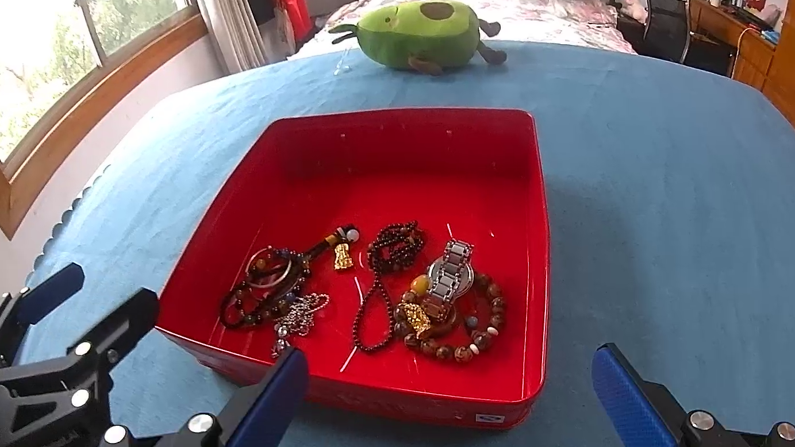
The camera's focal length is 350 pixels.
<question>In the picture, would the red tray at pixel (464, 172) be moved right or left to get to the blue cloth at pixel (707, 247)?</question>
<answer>right</answer>
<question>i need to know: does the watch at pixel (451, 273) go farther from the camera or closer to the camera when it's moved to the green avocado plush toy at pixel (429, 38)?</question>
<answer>farther</answer>
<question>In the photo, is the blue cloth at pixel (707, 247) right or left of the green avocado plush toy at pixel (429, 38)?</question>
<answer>right</answer>
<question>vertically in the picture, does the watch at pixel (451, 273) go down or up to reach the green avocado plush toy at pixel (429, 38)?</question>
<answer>up</answer>
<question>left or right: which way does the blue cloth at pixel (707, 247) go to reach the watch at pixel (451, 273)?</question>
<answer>left</answer>
